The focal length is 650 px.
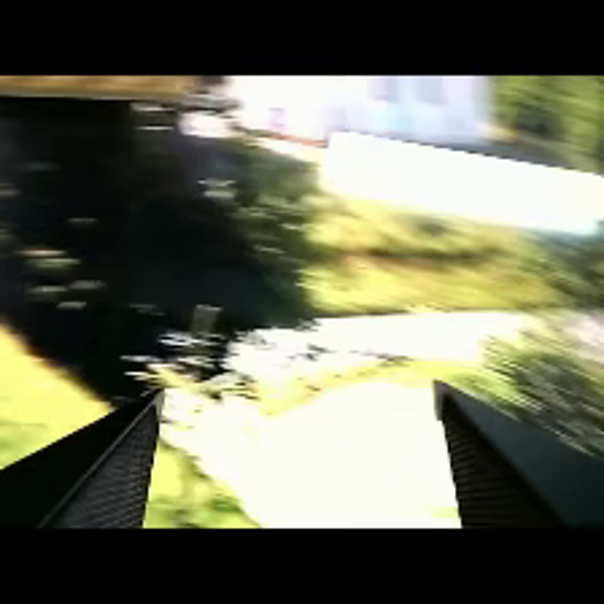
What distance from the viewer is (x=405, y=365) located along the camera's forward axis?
406mm

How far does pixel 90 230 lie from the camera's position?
397mm

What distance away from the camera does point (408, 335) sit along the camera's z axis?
16.03 inches

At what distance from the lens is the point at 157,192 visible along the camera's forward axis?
0.404 m

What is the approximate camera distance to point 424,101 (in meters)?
0.421

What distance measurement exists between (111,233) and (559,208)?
11.32 inches

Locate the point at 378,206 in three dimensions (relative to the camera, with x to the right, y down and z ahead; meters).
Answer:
(0.062, -0.068, 0.412)

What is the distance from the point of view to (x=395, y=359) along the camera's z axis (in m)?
0.406

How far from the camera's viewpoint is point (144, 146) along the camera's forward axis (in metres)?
0.406

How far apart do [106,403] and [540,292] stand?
280mm

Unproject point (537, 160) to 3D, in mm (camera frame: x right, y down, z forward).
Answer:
(168, -100, 425)

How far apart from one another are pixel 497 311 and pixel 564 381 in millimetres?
62

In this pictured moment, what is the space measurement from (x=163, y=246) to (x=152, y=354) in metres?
0.067

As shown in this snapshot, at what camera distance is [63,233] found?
396mm

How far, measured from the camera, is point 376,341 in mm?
406

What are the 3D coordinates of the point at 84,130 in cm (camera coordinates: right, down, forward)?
(-12.3, -11.3, 40.4)

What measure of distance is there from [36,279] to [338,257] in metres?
0.185

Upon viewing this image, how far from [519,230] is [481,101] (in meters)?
0.089
